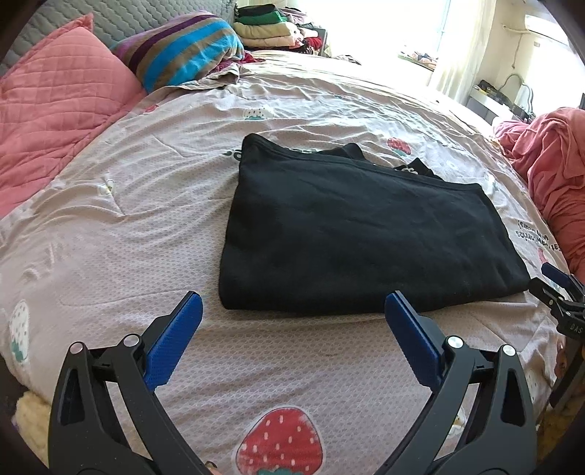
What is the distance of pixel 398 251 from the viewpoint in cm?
18.7

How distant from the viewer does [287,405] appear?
0.117 meters

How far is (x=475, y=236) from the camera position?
22.0cm

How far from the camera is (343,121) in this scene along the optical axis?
0.410 meters

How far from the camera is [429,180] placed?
30.6cm

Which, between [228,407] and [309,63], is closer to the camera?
[228,407]

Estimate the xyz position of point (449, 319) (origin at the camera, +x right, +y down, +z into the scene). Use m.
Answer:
(0.154, 0.084, 0.169)

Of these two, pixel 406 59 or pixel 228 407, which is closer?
pixel 228 407

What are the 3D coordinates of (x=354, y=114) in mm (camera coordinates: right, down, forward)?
(144, -276, 458)

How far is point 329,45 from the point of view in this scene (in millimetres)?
1838

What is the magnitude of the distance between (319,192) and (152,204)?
18.8 cm

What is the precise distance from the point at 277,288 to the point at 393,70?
2.921 m

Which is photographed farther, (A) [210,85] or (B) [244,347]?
(A) [210,85]

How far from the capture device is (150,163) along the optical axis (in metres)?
0.268

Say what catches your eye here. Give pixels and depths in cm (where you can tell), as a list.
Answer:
- striped pillow (182,50)
- black garment (358,234): 19.4 cm
- strawberry-print bedcover (146,204): 21.9 cm
- pink blanket (548,164)

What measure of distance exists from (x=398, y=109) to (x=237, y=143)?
1.778ft

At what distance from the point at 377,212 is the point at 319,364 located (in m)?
0.156

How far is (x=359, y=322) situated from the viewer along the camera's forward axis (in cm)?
16.4
